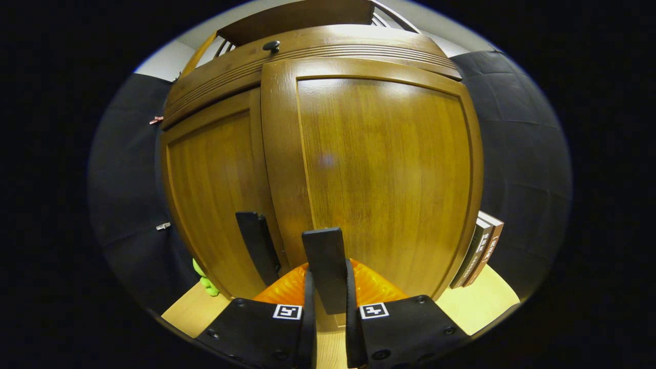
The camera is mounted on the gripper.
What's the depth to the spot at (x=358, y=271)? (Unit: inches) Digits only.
4.4
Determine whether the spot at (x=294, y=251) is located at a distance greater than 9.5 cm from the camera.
Yes.
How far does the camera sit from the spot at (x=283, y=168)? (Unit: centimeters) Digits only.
14.0
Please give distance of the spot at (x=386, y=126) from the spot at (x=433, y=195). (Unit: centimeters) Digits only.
10.9
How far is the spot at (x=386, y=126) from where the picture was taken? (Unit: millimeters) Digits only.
145
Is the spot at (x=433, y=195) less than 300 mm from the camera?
Yes.
